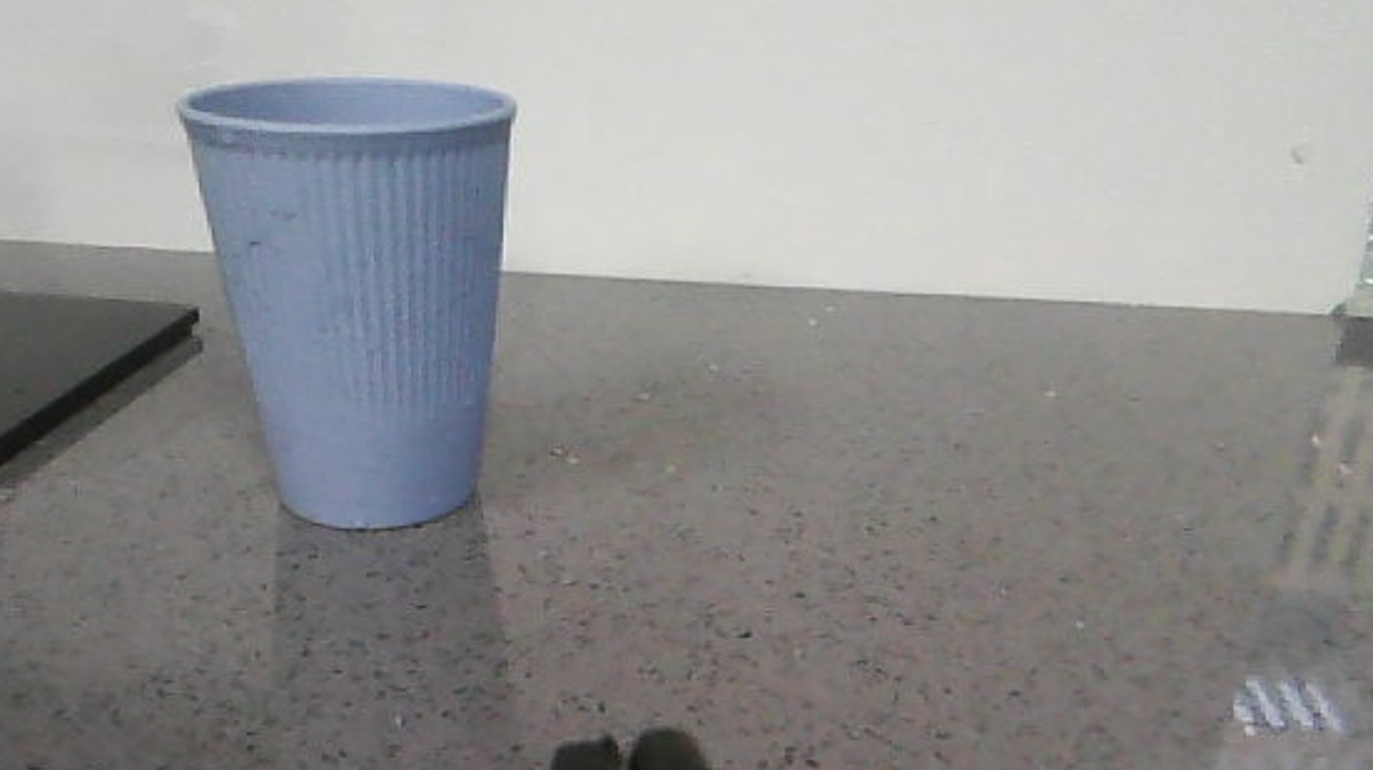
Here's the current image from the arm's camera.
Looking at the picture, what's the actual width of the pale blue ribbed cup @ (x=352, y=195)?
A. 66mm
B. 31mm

A. 66mm

